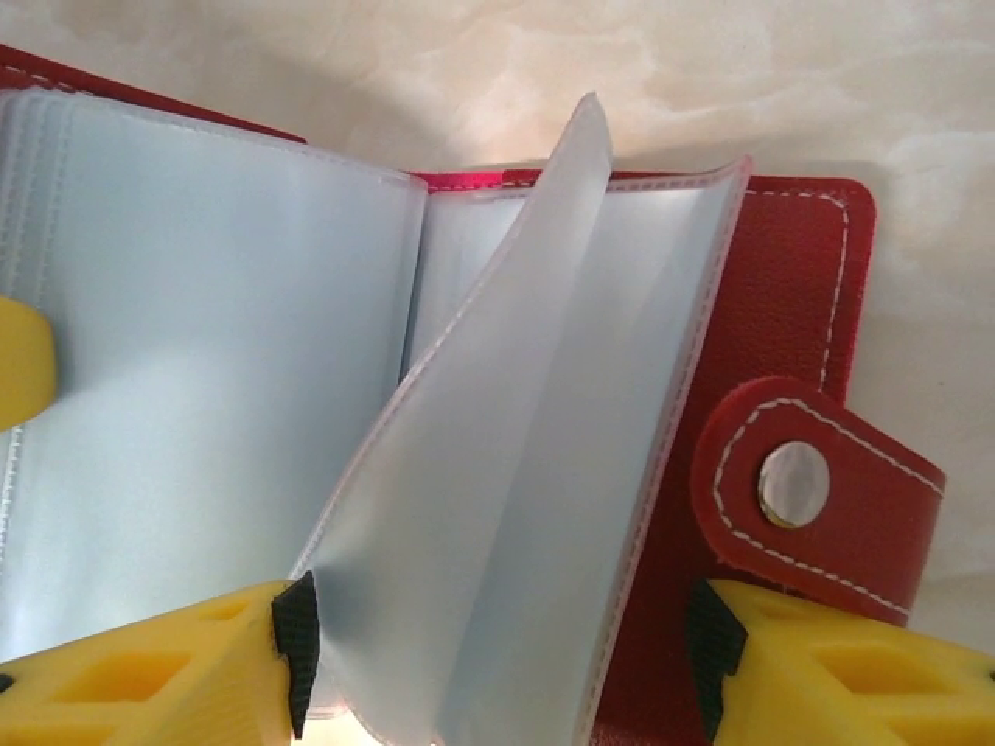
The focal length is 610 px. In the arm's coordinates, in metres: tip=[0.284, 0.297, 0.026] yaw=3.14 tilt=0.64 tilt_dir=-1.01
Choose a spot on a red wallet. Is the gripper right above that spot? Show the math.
Red wallet: at (768, 387)
Going straight down, the gripper lands at: (501, 610)
Error right in the picture ≈ 0.038 m
Error up in the picture ≈ 0.032 m
Picture right, in the arm's axes = (cos(yaw), sin(yaw)) = (cos(3.14), sin(3.14)) = (-1.000, 0.002)
Picture up, in the arm's axes = (-sin(yaw), cos(yaw)) = (-0.002, -1.000)
Move = error right × picture right + error up × picture up = 0.038 × (-1.000, 0.002) + 0.032 × (-0.002, -1.000) = (-0.038, -0.032) m
Target = tip + move = (0.284, 0.297) + (-0.038, -0.032) = (0.246, 0.265) m
Length of the move = √((-0.038)² + (-0.032)²) = 0.050 m
Lined up (within 0.02 m)? 0.050 ≥ 0.02, so no
